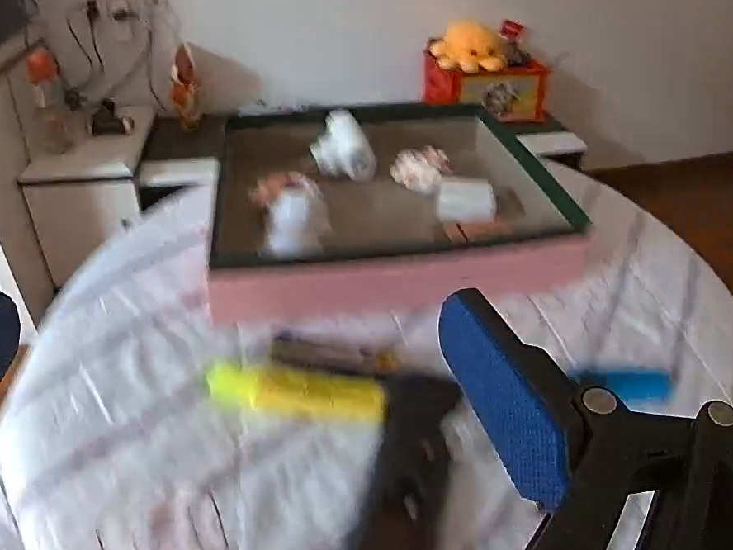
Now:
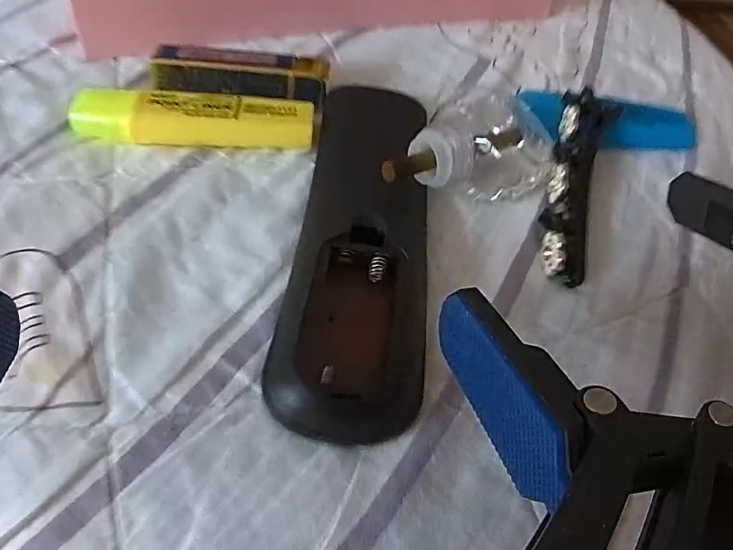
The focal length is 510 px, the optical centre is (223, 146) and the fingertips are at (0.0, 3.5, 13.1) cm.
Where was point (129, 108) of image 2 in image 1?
[253, 386]
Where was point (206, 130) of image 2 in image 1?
[309, 406]
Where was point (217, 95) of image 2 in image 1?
[316, 379]
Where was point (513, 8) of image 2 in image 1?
[545, 283]
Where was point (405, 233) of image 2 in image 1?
[431, 483]
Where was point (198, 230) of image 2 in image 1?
[301, 478]
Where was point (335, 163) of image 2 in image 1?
[395, 434]
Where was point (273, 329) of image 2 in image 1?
[346, 543]
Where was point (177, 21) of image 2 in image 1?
[287, 309]
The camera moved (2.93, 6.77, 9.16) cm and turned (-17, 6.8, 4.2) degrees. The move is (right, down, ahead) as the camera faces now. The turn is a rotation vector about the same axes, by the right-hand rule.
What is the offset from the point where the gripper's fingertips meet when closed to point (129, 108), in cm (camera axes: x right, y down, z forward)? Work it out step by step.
In image 1: (253, 386)
Lens distortion: too large to triangulate
Estimated depth ≈ 20.5 cm
Right of the camera = (x − centre x) × depth / focal length = (129 − 223) × 20.5 / 510 = -3.8 cm
Down from the camera = (y − centre y) × depth / focal length = (108 − 146) × 20.5 / 510 = -1.5 cm
Offset = (right, down, depth) − fingertips = (-3.8, -1.5, 20.5) − (0.0, 3.5, 13.1) = (-3.8, -5.0, 7.4) cm
Between the fingers? no
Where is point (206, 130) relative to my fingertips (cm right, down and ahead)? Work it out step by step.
In image 1: (309, 406)
Lens distortion: too large to triangulate
Estimated depth ≈ 19.8 cm
Right of the camera = (x − centre x) × depth / focal length = (206 − 223) × 19.8 / 510 = -0.7 cm
Down from the camera = (y − centre y) × depth / focal length = (130 − 146) × 19.8 / 510 = -0.6 cm
Offset = (right, down, depth) − fingertips = (-0.7, -0.6, 19.8) − (0.0, 3.5, 13.1) = (-0.7, -4.1, 6.7) cm
Between the fingers? no
